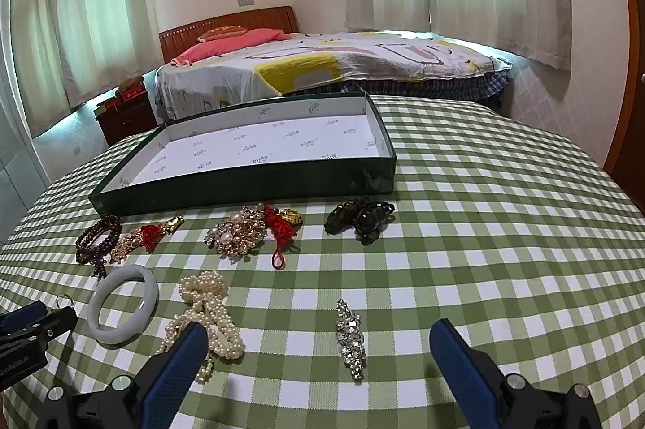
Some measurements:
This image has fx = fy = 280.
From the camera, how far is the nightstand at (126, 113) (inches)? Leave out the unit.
61.2

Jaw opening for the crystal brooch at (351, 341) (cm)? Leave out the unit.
1.4

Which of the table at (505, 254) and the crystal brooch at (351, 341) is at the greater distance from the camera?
table

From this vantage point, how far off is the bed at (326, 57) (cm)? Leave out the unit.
55.5

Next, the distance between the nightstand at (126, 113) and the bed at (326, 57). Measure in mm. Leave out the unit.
1890

